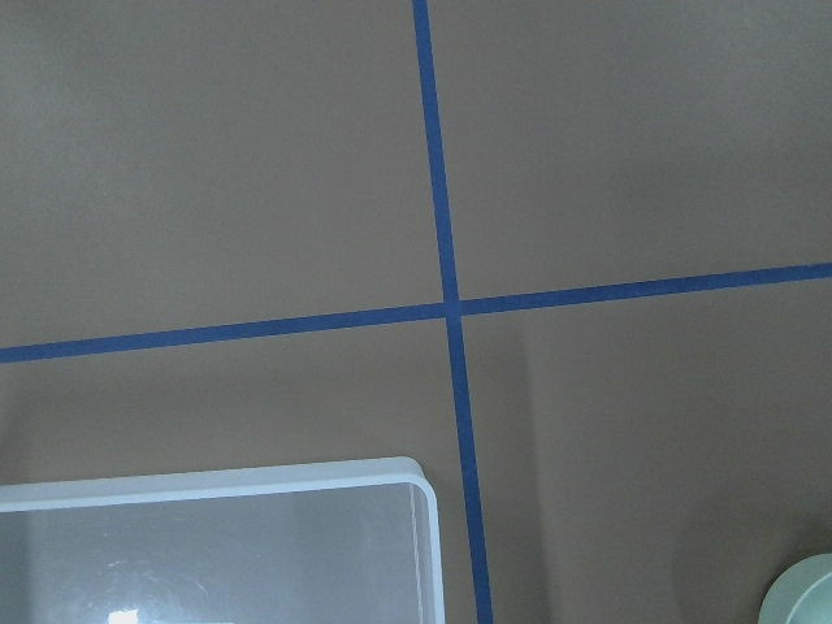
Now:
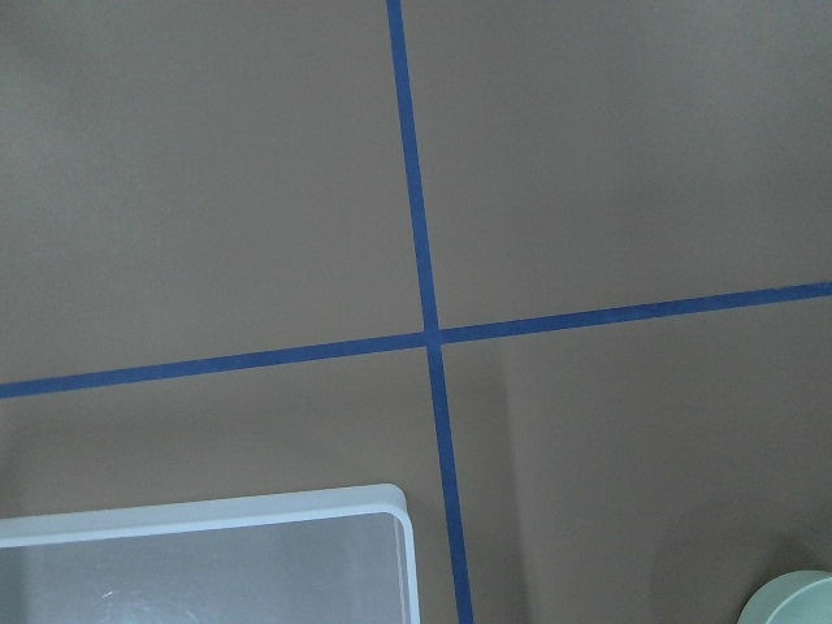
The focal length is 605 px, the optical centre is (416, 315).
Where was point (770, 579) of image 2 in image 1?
[791, 559]
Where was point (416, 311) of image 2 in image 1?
[436, 281]
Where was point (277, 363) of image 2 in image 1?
[292, 331]
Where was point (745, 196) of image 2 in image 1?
[776, 170]
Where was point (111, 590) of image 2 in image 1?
[118, 561]
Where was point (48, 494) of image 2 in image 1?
[54, 462]
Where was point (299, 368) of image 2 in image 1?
[315, 337]
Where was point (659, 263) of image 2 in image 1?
[687, 236]
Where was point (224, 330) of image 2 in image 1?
[237, 297]
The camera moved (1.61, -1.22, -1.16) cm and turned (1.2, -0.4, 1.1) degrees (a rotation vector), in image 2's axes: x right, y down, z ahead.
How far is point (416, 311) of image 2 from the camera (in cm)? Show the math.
Match in image 1: (436, 281)
Lens distortion: small
Corrected for the turn = (436, 281) rotated by (-1.2, 0.4, -1.1) degrees = (440, 293)
Parallax in x = 440 - 416 = 24 px
Pixels from centre = 440 - 416 = 24 px
Depth = (focal length · move right - pixels from centre · move ahead) / parallax = (605 · 1.61 - 24 · (-1.16)) / 24 = (974.05 - (-27.84)) / 24 = 1001.89 / 24 = 41.7 cm
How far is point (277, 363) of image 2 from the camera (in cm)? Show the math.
Match in image 1: (292, 331)
Lens distortion: small
Corrected for the turn = (292, 331) rotated by (-1.2, 0.4, -1.1) degrees = (297, 346)
Parallax in x = 297 - 277 = 20 px
Pixels from centre = 297 - 416 = -119 px
Depth = (focal length · move right - pixels from centre · move ahead) / parallax = (605 · 1.61 - (-119) · (-1.16)) / 20 = (974.05 - 138.04) / 20 = 836.01 / 20 = 41.8 cm
